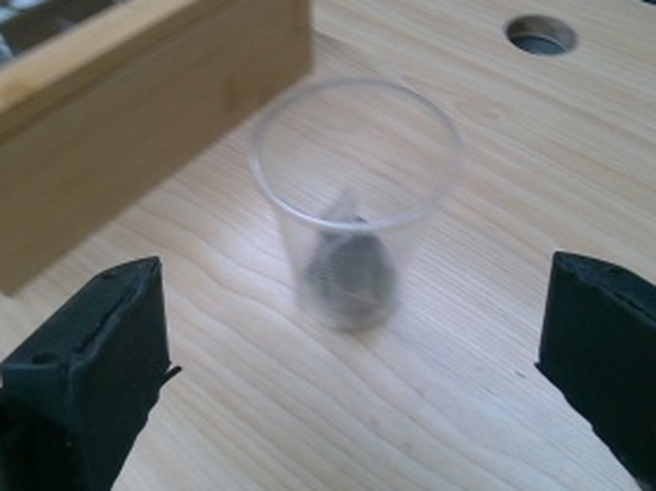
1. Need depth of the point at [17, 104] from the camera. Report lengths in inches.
Approx. 7.7 inches
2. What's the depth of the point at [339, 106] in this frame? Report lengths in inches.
Approx. 7.6 inches
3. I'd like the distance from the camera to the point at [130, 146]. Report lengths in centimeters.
Approx. 25.4 centimeters
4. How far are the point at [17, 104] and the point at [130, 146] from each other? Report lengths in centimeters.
Approx. 6.2 centimeters
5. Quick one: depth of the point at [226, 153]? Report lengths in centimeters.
Approx. 29.9 centimeters
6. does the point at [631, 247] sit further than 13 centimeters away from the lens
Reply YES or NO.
YES
